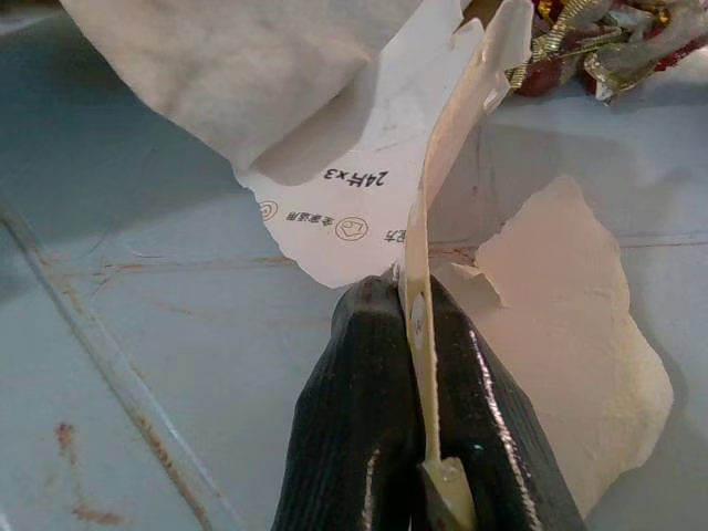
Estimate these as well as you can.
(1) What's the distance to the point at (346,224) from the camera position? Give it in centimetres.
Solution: 12.3
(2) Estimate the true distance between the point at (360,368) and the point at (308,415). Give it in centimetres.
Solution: 0.9
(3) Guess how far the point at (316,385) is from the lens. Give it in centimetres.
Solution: 6.3
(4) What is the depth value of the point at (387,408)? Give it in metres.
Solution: 0.061
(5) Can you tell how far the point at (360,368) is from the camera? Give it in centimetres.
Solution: 6.3
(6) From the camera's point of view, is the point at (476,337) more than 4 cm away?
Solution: Yes
